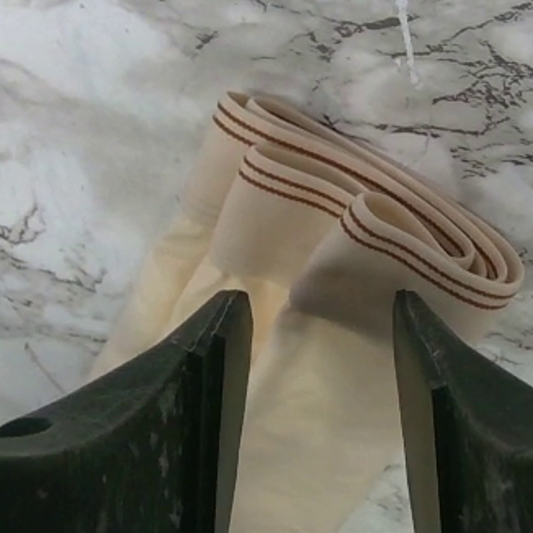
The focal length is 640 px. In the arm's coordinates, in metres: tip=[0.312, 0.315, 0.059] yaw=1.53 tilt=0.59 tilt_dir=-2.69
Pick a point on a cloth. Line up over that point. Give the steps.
Cloth: at (300, 218)
Going straight down, the gripper lands at: (343, 279)
Offset right in the picture ≈ -0.013 m
Offset up in the picture ≈ 0.013 m
Picture right, in the arm's axes = (cos(yaw), sin(yaw)) = (cos(1.53), sin(1.53)) = (0.041, 0.999)
Picture up, in the arm's axes = (-sin(yaw), cos(yaw)) = (-0.999, 0.041)
Move = offset right * picture right + offset up * picture up = -0.013 * (0.041, 0.999) + 0.013 * (-0.999, 0.041) = (-0.014, -0.012) m
Target = tip + move = (0.312, 0.315) + (-0.014, -0.012) = (0.298, 0.303) m
Distance to move = sqrt((-0.014)^2 + (-0.012)^2) = 0.018 m
Lined up already (within 0.02 m)? 0.018 < 0.02, so yes
